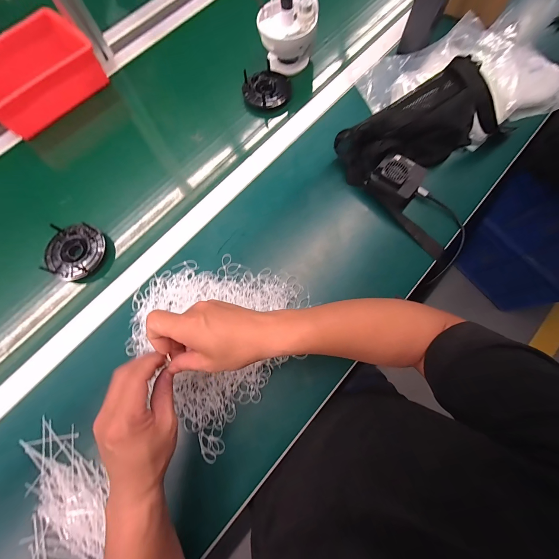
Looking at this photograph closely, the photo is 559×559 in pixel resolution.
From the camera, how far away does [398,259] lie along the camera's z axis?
16.86 inches

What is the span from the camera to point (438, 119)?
0.437 m

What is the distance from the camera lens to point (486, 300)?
113.6 cm

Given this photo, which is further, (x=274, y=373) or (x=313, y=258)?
(x=313, y=258)

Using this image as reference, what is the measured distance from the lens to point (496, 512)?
0.520 feet

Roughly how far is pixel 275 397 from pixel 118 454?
0.205m

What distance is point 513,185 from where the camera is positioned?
76.1 centimetres

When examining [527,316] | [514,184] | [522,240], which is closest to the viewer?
[514,184]

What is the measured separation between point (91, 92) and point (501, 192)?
1.166 meters

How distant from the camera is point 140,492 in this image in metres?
0.240

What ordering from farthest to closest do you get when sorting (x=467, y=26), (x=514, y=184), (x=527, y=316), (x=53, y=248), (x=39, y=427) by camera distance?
(x=527, y=316), (x=514, y=184), (x=467, y=26), (x=53, y=248), (x=39, y=427)

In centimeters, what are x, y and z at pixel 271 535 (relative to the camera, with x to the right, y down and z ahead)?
(-1.0, 29.5, 28.9)

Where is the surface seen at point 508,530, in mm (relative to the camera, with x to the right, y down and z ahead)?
(136, 148, 148)

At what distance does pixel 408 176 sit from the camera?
42.4cm

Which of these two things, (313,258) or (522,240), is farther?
(522,240)

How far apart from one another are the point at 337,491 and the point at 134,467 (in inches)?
8.10

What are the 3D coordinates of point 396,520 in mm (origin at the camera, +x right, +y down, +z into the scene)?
(91, 186, 194)

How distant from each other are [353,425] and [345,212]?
0.332m

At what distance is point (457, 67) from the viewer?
1.353 ft

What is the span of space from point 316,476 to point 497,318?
126.7cm

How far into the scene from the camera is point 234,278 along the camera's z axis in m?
0.421

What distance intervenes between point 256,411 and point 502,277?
44.61 inches

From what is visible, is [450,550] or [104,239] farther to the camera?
[104,239]
